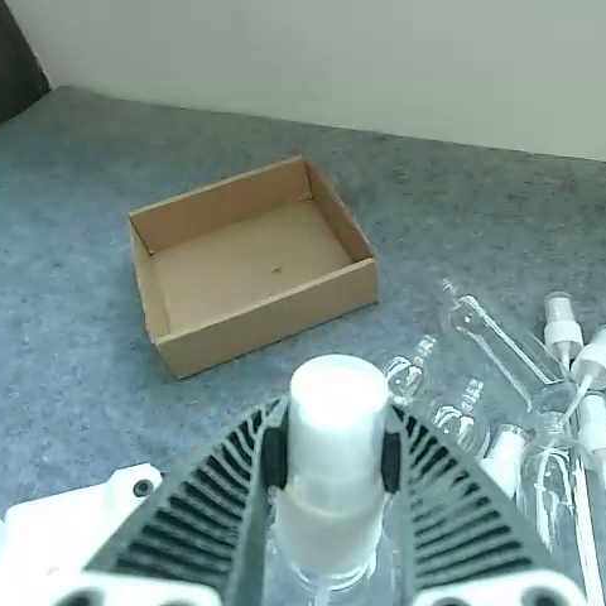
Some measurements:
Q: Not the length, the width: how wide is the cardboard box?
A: I'd estimate 6.2 inches.
